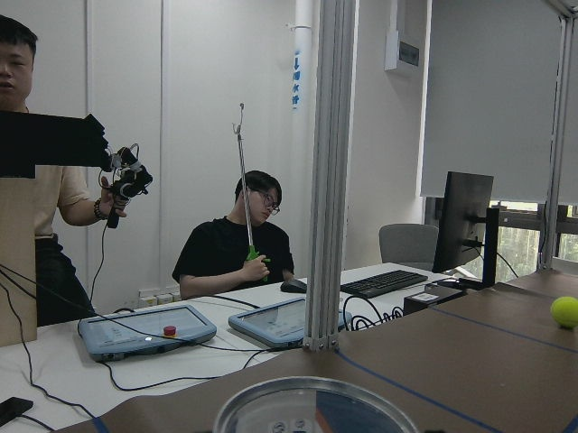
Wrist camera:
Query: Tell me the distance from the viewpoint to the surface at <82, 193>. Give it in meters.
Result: 1.476
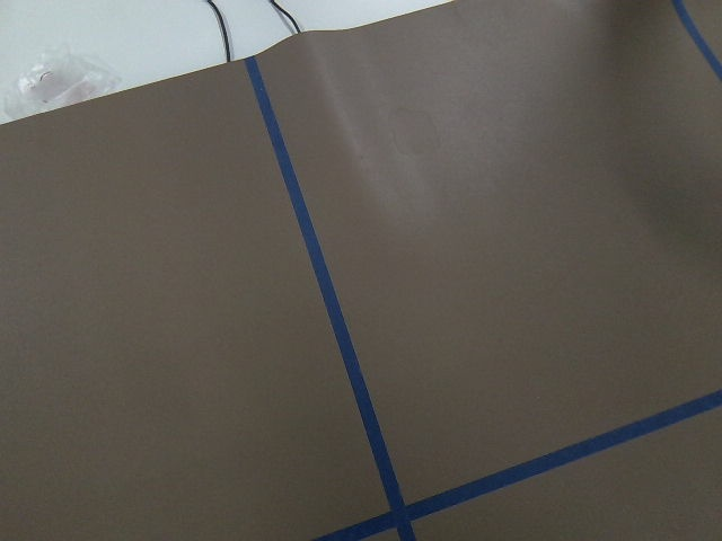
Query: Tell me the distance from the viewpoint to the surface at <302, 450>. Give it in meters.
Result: 0.365
